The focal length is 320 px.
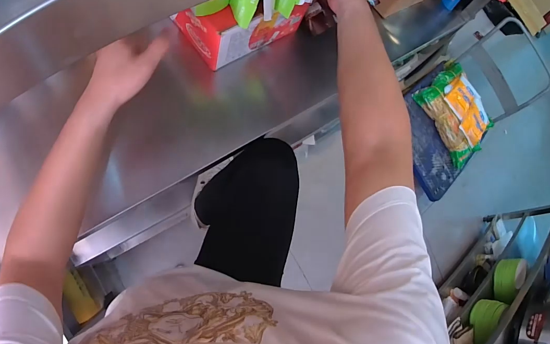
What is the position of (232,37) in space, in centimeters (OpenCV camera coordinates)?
(-6.2, -22.0, 48.9)

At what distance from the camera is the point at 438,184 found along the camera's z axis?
1792mm

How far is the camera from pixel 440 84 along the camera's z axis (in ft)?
6.114

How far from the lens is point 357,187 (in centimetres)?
35.6

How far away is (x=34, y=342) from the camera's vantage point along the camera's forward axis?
208 millimetres

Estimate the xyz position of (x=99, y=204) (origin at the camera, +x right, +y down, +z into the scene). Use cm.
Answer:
(-32.8, 6.2, 53.7)

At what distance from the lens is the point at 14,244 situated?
27.3 cm

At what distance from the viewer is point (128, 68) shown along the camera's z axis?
0.321m

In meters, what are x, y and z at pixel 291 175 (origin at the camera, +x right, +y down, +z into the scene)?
(0.030, 0.007, 0.569)

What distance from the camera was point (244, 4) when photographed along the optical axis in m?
0.430

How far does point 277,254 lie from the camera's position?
23.96 inches

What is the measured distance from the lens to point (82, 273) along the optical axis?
46.20 inches
